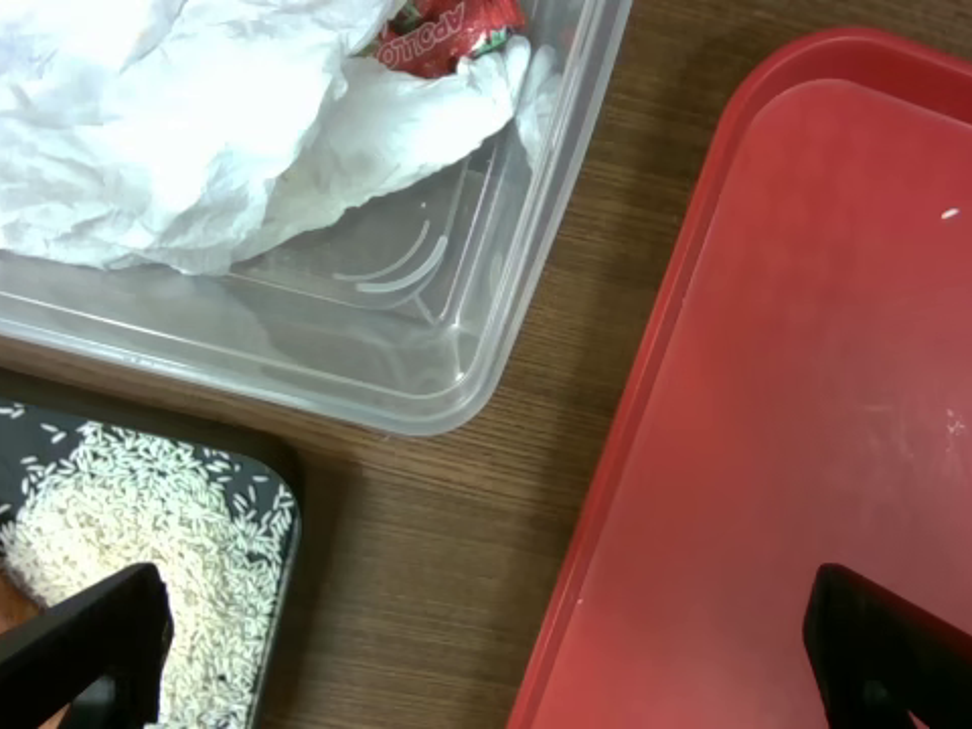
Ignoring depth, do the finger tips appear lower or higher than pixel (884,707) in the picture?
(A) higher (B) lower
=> (A) higher
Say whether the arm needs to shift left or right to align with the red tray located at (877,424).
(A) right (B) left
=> (A) right
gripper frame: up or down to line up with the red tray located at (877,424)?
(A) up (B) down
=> (B) down
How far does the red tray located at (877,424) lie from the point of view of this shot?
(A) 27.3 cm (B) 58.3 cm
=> (A) 27.3 cm
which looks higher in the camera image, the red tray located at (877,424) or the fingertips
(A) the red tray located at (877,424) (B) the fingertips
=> (A) the red tray located at (877,424)
